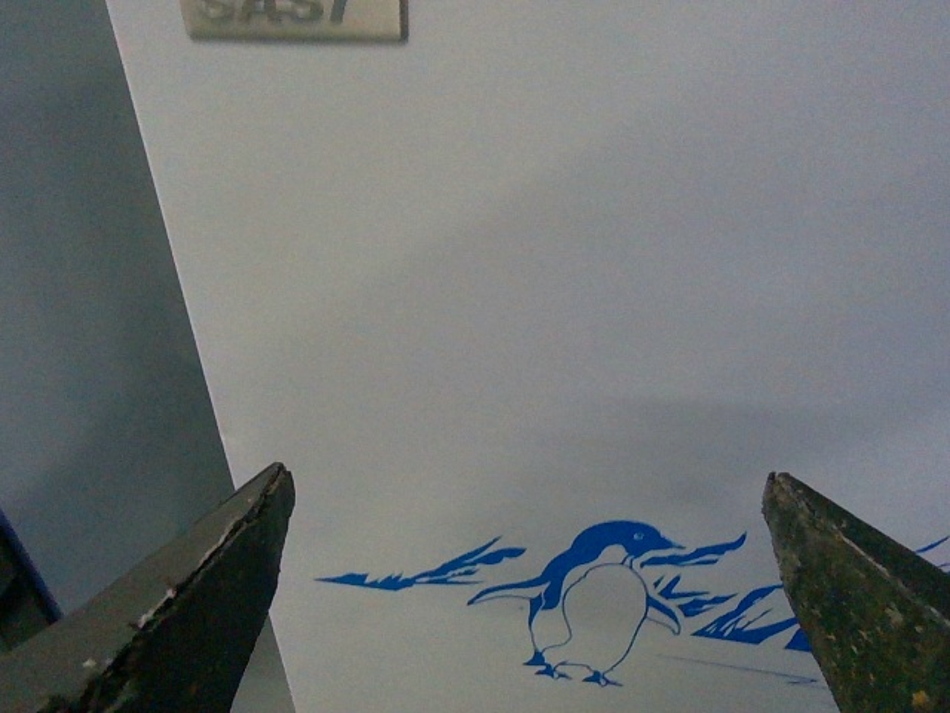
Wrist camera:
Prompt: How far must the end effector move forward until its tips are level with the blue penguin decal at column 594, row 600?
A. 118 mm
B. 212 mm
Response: A

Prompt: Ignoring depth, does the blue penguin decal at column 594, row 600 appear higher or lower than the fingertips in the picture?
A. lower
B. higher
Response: A

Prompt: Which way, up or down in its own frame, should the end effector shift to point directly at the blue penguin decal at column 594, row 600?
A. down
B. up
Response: A

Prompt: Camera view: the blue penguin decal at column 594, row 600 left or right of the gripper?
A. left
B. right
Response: B

